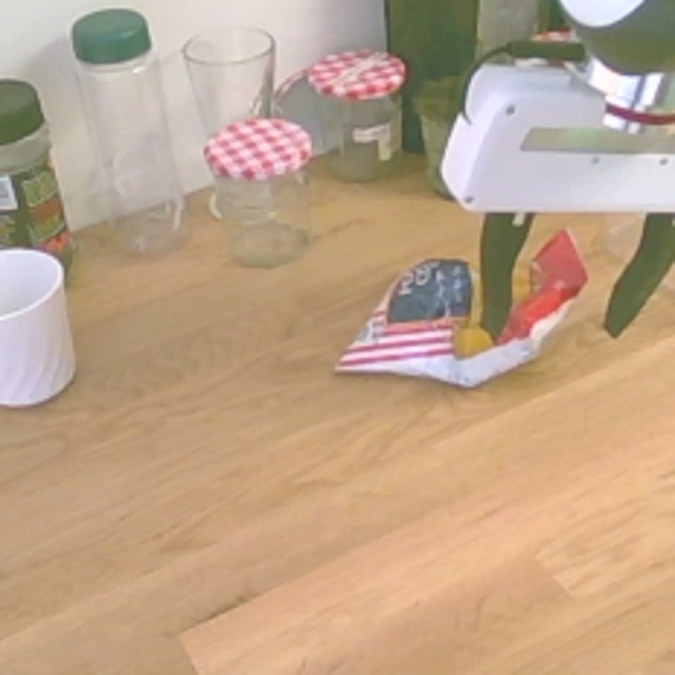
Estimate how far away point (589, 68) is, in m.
0.61
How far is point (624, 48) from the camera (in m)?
0.47
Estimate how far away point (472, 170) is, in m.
0.63
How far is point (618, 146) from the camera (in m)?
0.65
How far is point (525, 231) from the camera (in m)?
0.67
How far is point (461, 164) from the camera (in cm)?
63.2
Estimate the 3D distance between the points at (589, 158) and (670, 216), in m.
0.08
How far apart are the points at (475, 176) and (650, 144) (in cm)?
10.6
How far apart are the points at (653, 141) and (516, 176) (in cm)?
8.4
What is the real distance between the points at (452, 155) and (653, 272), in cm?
16.5
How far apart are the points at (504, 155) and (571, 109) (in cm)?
4.3
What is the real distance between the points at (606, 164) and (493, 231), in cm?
7.9
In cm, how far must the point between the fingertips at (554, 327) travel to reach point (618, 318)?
4.2
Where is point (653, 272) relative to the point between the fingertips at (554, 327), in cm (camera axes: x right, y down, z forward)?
5.8, -3.5, -2.2
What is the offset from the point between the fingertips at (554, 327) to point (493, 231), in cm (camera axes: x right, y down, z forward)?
-4.6, -5.8, -5.1
